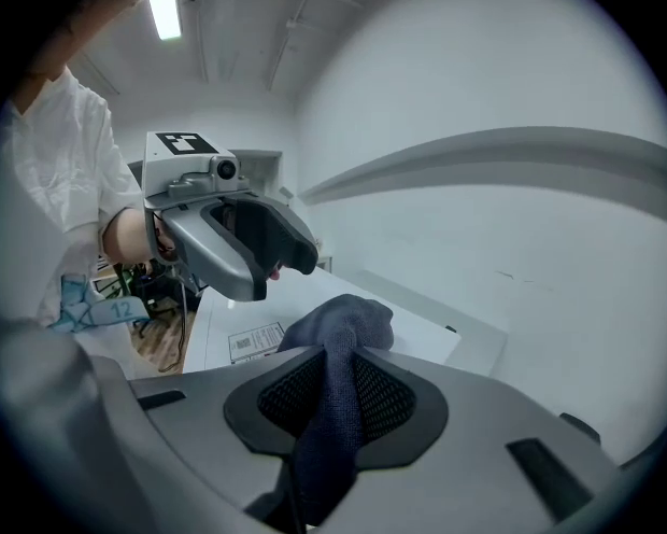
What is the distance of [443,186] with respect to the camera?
64.1 cm

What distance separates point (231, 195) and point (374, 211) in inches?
42.82

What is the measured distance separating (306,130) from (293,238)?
2.296 metres

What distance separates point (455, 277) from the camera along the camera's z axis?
25.92 inches

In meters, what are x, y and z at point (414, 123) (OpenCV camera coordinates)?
(0.363, -0.649, 0.544)

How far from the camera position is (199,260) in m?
0.079

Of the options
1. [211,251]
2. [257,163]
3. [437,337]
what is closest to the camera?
[211,251]

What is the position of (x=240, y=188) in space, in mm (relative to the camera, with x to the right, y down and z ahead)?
(-95, -80, 145)

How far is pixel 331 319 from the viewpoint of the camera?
0.119 m

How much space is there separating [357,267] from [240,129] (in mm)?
2410

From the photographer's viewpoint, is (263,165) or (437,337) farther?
(263,165)

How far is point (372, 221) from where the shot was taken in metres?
1.132

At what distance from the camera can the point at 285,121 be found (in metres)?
1.873

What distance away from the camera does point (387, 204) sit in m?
0.979

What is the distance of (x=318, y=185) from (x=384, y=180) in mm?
837

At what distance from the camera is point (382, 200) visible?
101.9 centimetres

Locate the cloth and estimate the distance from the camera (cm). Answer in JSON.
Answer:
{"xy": [338, 355], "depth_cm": 10.0}

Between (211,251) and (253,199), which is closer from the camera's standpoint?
(211,251)
